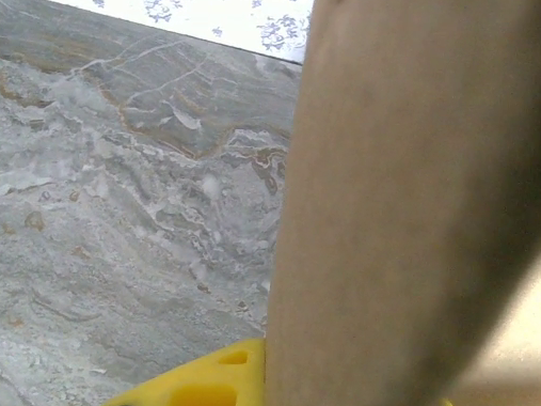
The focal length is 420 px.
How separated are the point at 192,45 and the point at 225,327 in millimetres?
281

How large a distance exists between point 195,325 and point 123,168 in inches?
5.68

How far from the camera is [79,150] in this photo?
0.35m

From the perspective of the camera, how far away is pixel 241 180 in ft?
1.25

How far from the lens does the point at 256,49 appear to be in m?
0.44

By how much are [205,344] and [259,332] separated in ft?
0.14

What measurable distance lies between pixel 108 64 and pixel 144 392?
0.38 meters

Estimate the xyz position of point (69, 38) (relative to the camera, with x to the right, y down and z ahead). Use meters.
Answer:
(-0.189, -0.154, 0.388)

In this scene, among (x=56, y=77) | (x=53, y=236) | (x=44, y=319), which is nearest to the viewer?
(x=44, y=319)

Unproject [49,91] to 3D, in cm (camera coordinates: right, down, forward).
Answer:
(-19.3, -9.8, 36.1)

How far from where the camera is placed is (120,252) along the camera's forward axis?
0.33 metres

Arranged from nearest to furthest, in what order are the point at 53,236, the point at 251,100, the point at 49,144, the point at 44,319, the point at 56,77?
the point at 44,319 → the point at 53,236 → the point at 49,144 → the point at 56,77 → the point at 251,100

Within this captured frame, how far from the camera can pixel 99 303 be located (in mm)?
306

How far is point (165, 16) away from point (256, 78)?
0.352 ft

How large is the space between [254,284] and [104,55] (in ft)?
0.84

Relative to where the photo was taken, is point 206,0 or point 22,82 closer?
point 22,82

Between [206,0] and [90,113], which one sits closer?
[90,113]

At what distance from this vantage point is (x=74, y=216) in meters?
0.33

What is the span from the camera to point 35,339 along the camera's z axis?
28.5 centimetres

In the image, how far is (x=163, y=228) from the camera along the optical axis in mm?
343

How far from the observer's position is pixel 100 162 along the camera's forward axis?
34.9 centimetres

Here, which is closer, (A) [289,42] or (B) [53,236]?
(B) [53,236]

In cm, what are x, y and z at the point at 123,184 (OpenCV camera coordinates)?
(-12.3, -1.6, 34.7)
